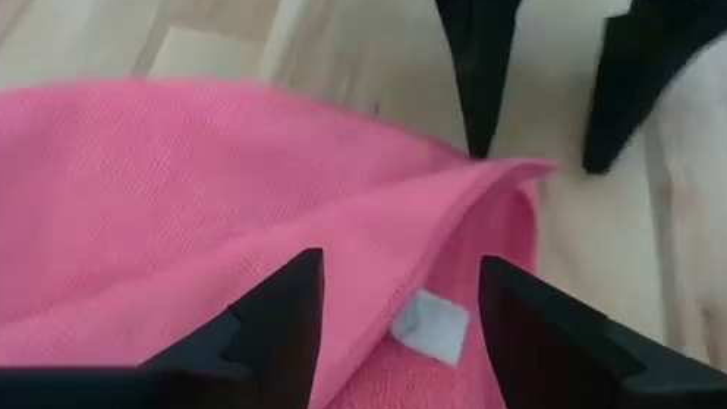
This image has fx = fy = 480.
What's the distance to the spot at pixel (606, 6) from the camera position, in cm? ~24.2 centimeters
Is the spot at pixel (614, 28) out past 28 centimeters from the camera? no
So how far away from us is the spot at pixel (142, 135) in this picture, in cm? ~17.6 centimeters
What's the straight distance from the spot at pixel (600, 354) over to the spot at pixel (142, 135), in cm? ~16.7 centimeters
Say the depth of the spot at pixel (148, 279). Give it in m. ~0.155 meters
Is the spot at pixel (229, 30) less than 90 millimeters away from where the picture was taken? no
